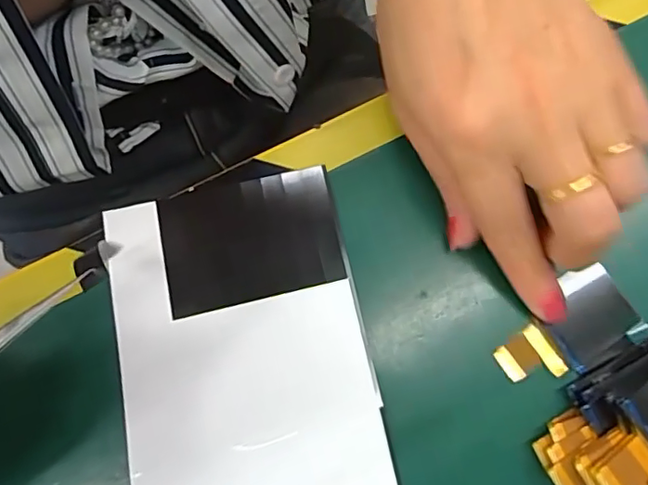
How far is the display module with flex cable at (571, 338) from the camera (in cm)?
19.3
